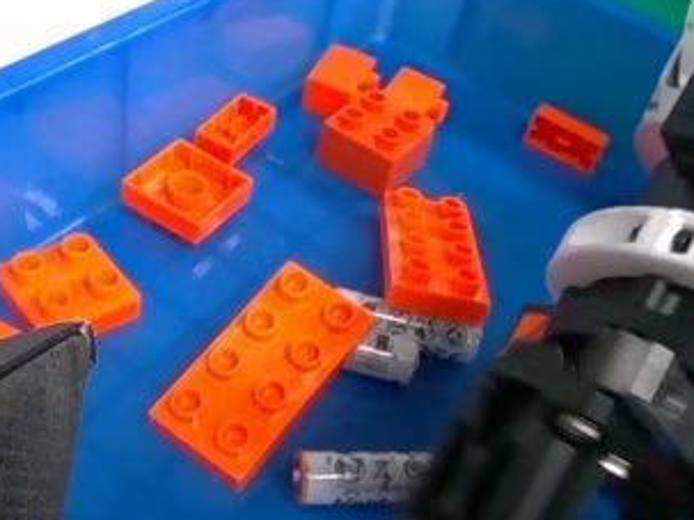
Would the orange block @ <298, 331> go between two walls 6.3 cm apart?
Yep
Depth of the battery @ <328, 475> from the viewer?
About 22.0 cm
